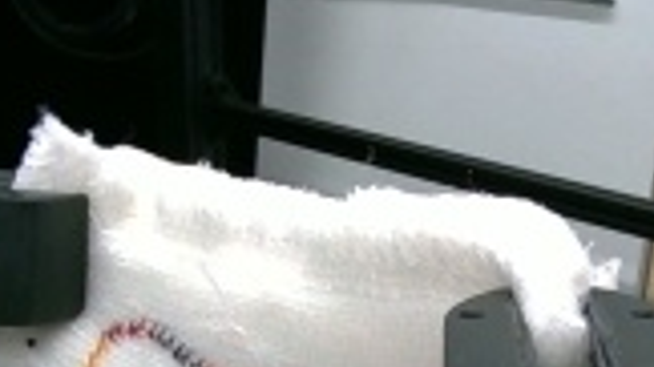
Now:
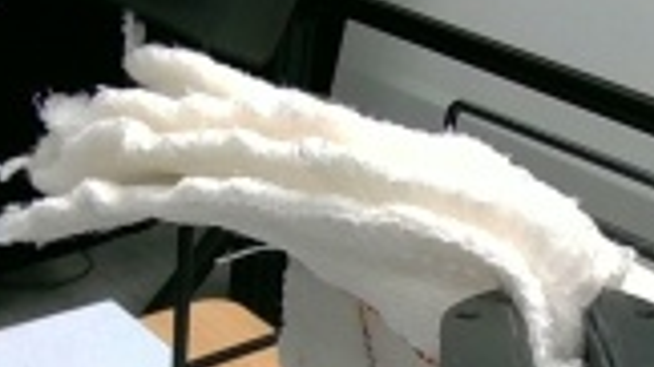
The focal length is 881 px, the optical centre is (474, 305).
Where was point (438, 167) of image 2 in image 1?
moved
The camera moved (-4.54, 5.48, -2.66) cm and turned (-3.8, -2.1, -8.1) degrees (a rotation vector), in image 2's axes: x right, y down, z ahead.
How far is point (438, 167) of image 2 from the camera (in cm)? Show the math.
Match in image 1: it moved, so can't triangulate
Depth by eye ≈ 11.8 cm
